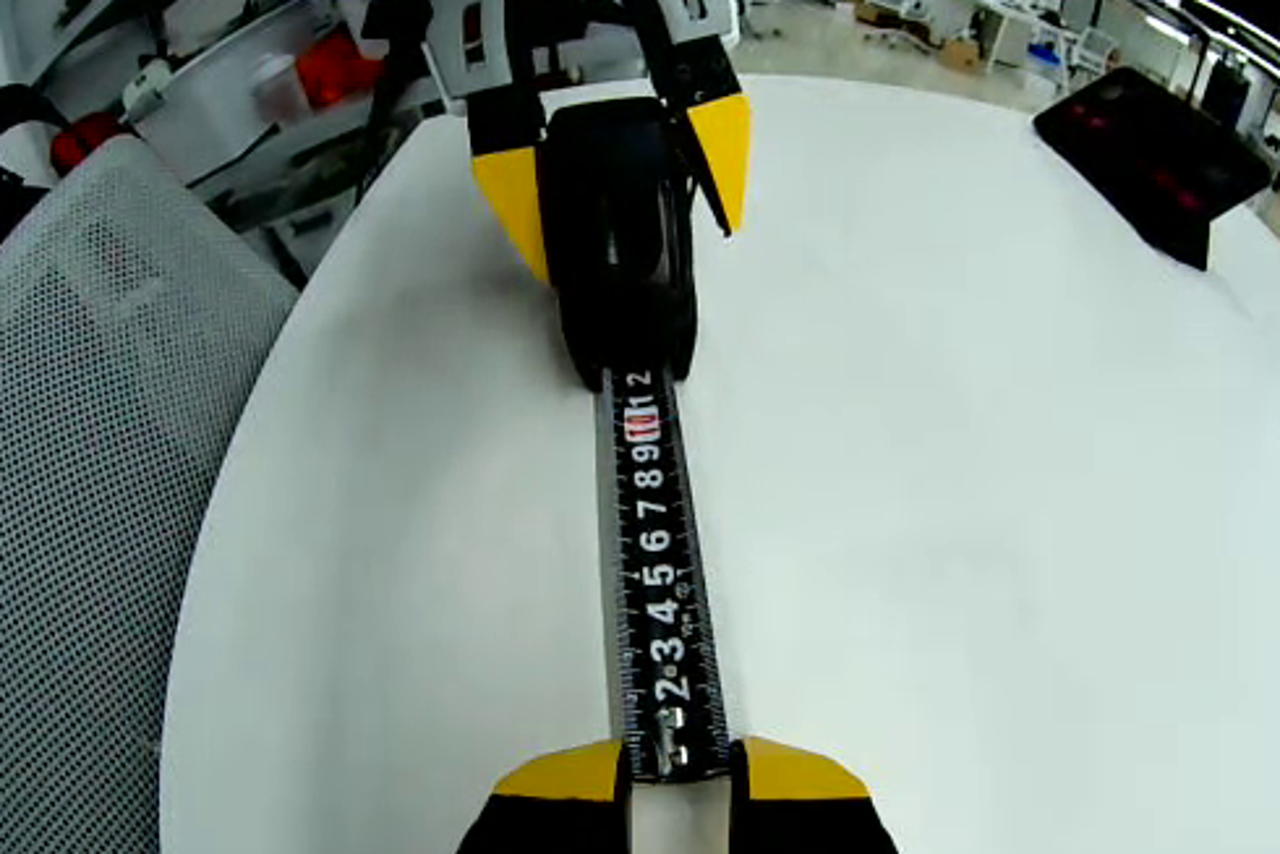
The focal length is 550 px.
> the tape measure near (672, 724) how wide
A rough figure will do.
Roughly 24 mm
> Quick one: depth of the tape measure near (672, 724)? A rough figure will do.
Roughly 117 mm
